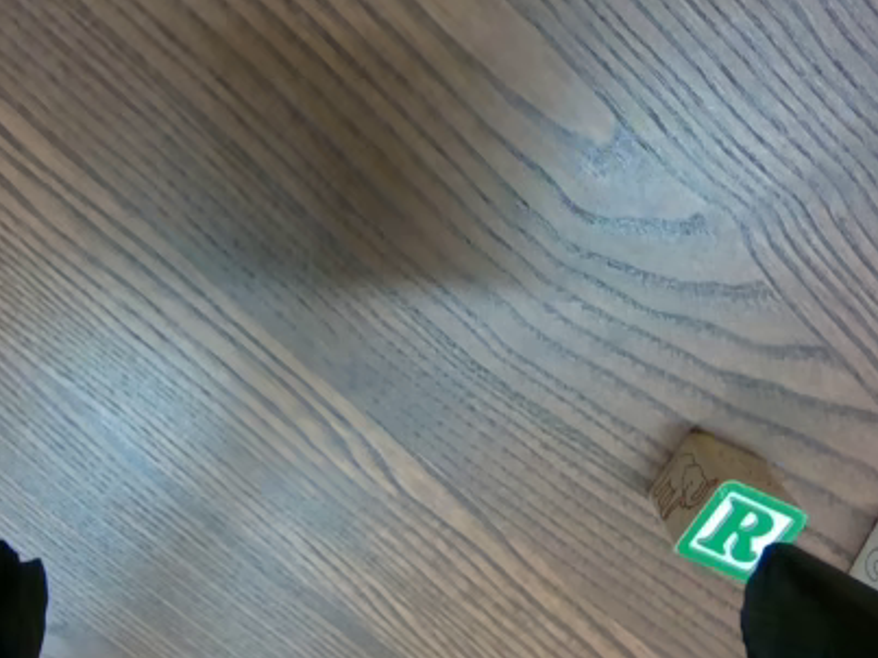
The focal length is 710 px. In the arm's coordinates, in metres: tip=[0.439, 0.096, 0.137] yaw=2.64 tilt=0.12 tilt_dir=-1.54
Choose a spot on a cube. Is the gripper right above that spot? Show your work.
Cube: at (726, 508)
Spot straight below the gripper: (395, 284)
Error right in the image ≈ 0.103 m
Error up in the image ≈ -0.059 m
Image right, in the arm's axes = (cos(yaw), sin(yaw)) = (cos(2.64), sin(2.64)) = (-0.877, 0.481)
Image up, in the arm's axes = (-sin(yaw), cos(yaw)) = (-0.481, -0.877)
Move = error right * image right + error up * image up = 0.103 * (-0.877, 0.481) + (-0.059) * (-0.481, -0.877) = (-0.062, 0.101) m
New position = tip + move = (0.439, 0.096) + (-0.062, 0.101) = (0.377, 0.197) m
Length of the move = sqrt((-0.062)^2 + 0.101^2) = 0.119 m
Lined up (within 0.02 m)? 0.119 >= 0.02, so no
